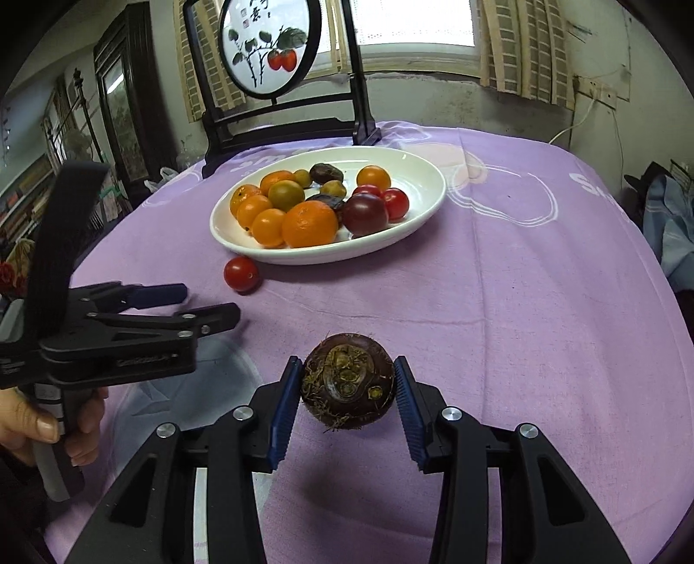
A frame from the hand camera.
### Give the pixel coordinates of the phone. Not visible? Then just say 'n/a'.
n/a

